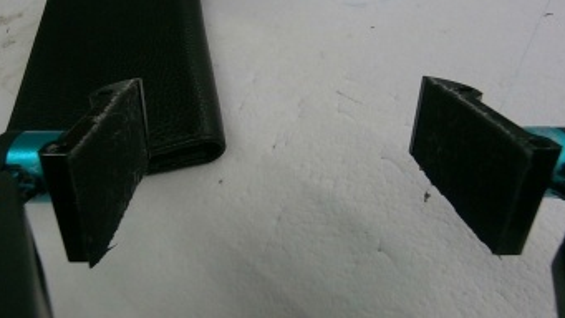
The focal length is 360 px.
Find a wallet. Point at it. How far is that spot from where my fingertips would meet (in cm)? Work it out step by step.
Where the fingertips would meet: at (279, 139), depth ≈ 11.2 cm
Wallet: at (121, 32), depth ≈ 18.9 cm
Ahead = object depth - fingertip depth = 18.9 - 11.2 = 7.7 cm
Right of the fingertips ≈ -7.7 cm
Down from the fingertips ≈ -5.2 cm
Straight-line distance = √(ahead² + right² + down²) = √(7.7² + (-7.7)² + (-5.2)²) = 12.1 cm
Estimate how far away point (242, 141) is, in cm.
16.1
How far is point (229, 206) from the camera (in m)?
0.143
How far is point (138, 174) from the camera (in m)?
0.097
